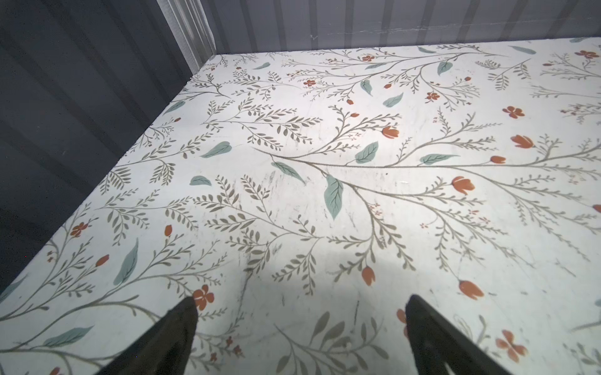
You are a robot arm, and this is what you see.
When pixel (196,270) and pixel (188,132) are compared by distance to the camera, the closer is pixel (196,270).
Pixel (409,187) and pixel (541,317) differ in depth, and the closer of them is pixel (541,317).
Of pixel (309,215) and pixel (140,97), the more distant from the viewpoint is pixel (140,97).
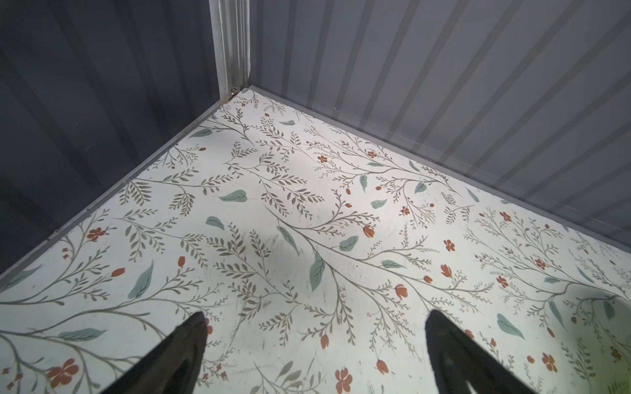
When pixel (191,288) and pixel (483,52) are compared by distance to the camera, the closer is pixel (191,288).
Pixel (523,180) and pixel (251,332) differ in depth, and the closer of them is pixel (251,332).
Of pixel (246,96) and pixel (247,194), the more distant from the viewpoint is pixel (246,96).
